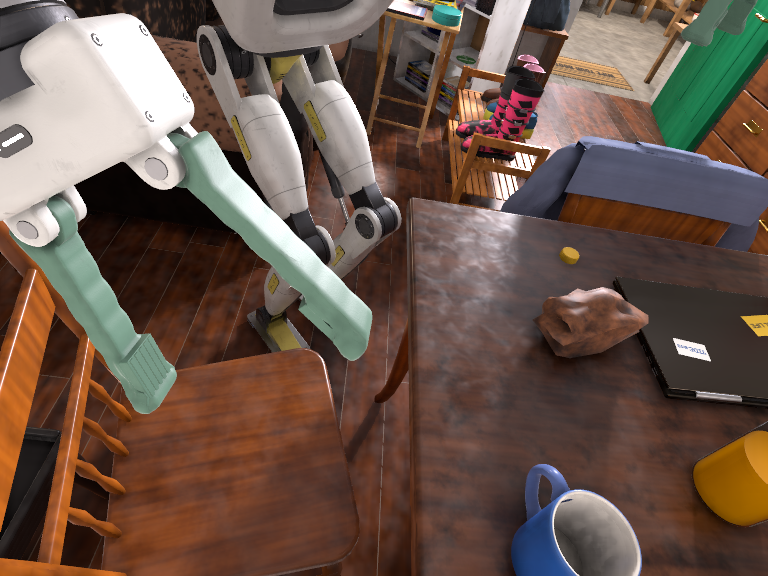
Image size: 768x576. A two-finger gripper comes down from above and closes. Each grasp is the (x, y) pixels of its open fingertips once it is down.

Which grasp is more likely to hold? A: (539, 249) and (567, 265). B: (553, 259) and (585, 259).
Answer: B

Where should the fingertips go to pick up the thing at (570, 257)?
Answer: [[554, 249], [582, 265]]

